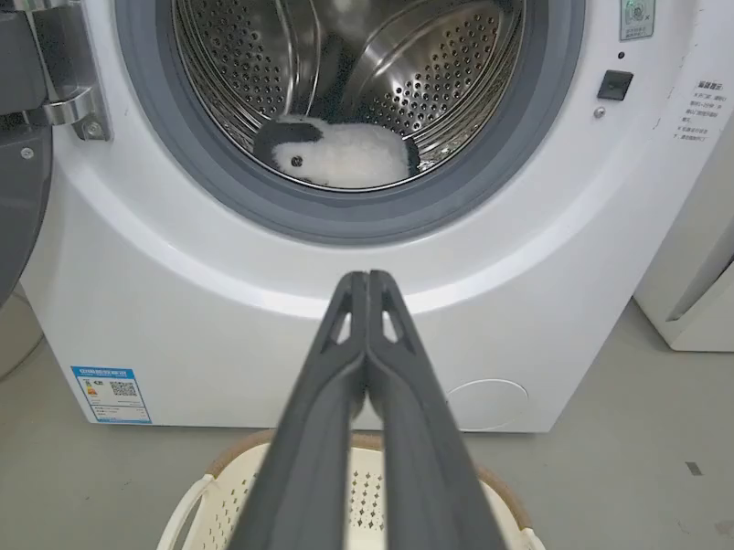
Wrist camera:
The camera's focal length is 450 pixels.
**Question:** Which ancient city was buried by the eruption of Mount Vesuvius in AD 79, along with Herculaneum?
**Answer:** Pompeii

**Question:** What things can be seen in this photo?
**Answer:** A front-loading washing machine with its door open, a black and white plush toy, a cream basket, a grey floor and a dark gripper.

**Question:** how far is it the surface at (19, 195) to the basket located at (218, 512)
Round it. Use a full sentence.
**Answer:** The vector from the surface at (19, 195) to the basket located at (218, 512) has a length of 32 cm.

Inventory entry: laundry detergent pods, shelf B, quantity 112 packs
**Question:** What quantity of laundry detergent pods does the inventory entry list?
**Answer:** 112 packs

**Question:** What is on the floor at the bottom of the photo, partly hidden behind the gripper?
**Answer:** A cream laundry basket

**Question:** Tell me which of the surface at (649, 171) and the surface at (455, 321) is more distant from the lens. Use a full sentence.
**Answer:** Comparing the surface at (455, 321) and the surface at (649, 171), the more distant object is the surface at (455, 321).

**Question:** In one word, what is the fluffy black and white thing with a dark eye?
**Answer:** Toy

